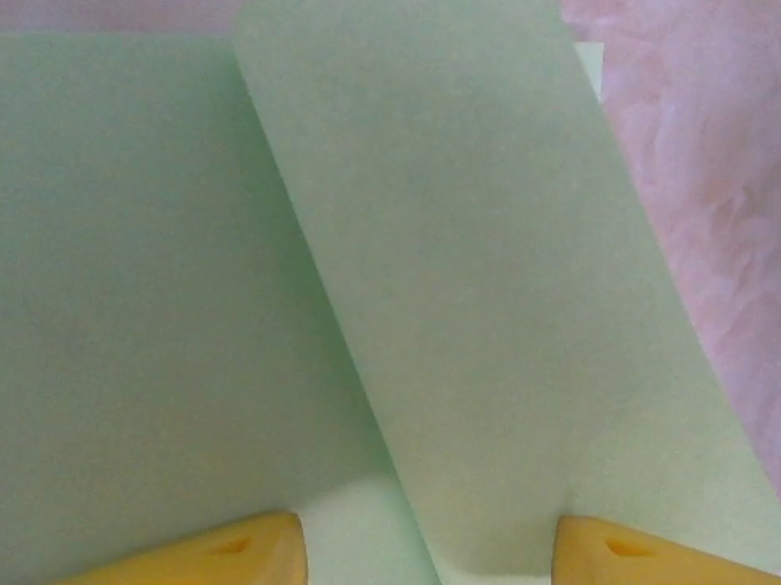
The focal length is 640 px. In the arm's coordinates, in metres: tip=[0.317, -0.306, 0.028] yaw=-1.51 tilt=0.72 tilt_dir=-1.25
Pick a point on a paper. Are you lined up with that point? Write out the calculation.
Paper: pixel (538, 381)
Where the gripper would land if lowered straight down: (427, 546)
Gap right in the picture ≈ 0.011 m
Gap up in the picture ≈ 0.026 m
Picture right, in the arm's axes = (cos(yaw), sin(yaw)) = (cos(-1.51), sin(-1.51)) = (0.061, -0.998)
Picture up, in the arm's axes = (-sin(yaw), cos(yaw)) = (0.998, 0.061)
Move = gap right × picture right + gap up × picture up = 0.011 × (0.061, -0.998) + 0.026 × (0.998, 0.061) = (0.027, -0.009) m
Target = tip + move = (0.317, -0.306) + (0.027, -0.009) = (0.344, -0.315) m
Distance to move = √(0.027² + (-0.009)²) = 0.028 m
Lined up (within 0.02 m)? 0.028 ≥ 0.02, so no
